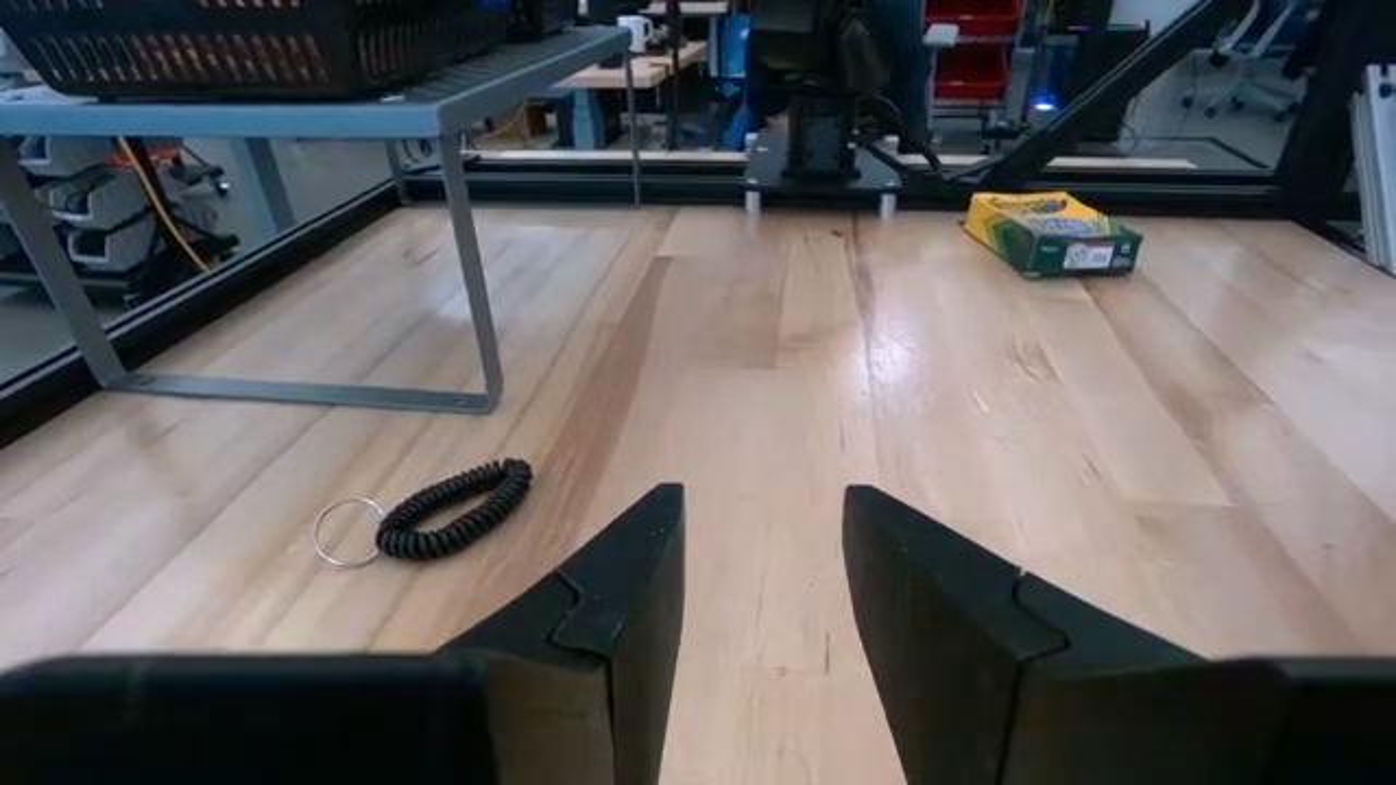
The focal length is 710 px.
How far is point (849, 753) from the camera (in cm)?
18.7
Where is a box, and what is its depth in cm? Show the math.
Pixel: (1054, 238)
Edge pixels: (971, 234), (1139, 234)
Size in pixels = 1139 - 971 = 168 px
Real size ≈ 10.5 cm
Distance = focal length · real size / size in pixels = 710 · 10.5 / 168 = 44.4 cm
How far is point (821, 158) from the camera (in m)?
0.560
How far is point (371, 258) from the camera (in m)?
0.509
